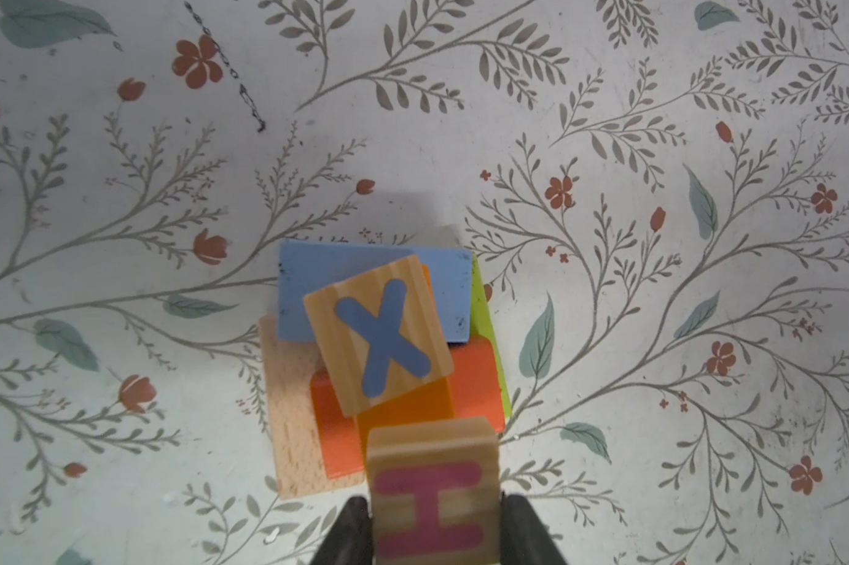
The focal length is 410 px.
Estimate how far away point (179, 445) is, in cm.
14.8
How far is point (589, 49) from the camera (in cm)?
17.4
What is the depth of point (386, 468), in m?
0.089
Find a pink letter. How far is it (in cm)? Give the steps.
Location: (427, 479)
Edges: (425, 465), (433, 552)
Size in pixels = √((433 - 425)² + (552 - 465)²) = 87 px
True size ≈ 1.9 cm
Distance from the camera = focal length · true size / size in pixels = 410 · 1.9 / 87 = 9.0 cm
